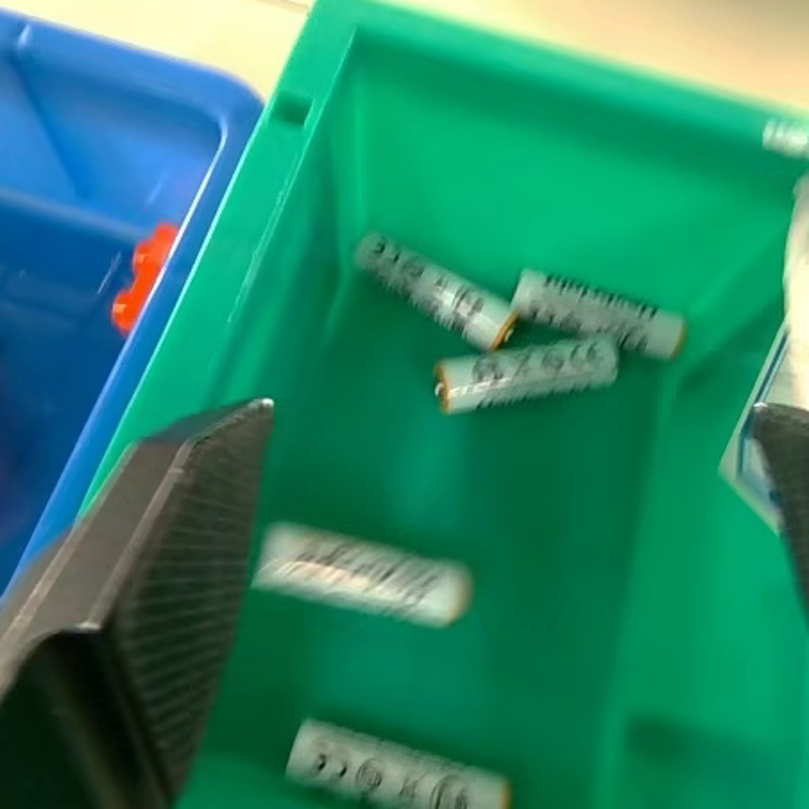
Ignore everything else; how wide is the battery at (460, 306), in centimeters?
Approx. 1.4 centimeters
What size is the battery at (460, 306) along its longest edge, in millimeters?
Approx. 51 millimeters
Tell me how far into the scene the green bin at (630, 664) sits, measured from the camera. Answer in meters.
Approx. 0.176 meters
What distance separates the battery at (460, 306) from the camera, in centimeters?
Approx. 20.2 centimeters
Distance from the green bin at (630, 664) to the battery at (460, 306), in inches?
Approx. 4.1 inches
